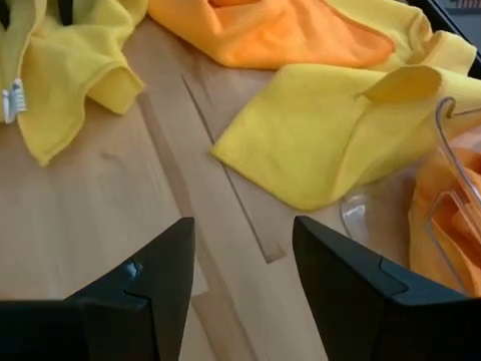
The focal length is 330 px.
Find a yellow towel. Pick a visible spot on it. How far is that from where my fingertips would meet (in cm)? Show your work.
Where the fingertips would meet: pixel (253, 233), depth ≈ 10.9 cm
Yellow towel: pixel (334, 126), depth ≈ 28.8 cm
Forward = object depth − fingertip depth = 28.8 − 10.9 = 17.9 cm
Right of the fingertips ≈ 8.9 cm
Down from the fingertips ≈ -6.4 cm
Total distance = √(forward² + right² + down²) = √(17.9² + 8.9² + (-6.4)²) = 21.0 cm
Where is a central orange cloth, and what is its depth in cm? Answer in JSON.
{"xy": [260, 34], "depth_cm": 29.8}
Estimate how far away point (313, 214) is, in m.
0.247
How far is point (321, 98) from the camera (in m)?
0.282
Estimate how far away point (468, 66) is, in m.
0.353
